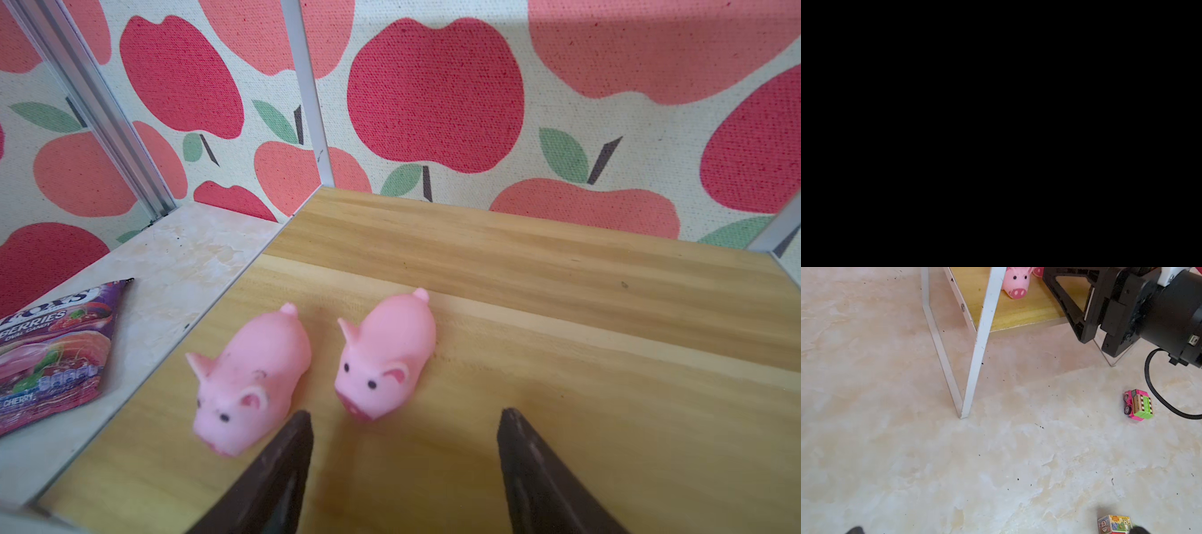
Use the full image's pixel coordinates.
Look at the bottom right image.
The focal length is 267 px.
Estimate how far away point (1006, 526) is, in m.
0.315
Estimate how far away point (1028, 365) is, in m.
0.438
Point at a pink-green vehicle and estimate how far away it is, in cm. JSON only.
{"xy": [1137, 405], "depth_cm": 40.4}
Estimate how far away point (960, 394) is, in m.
0.388
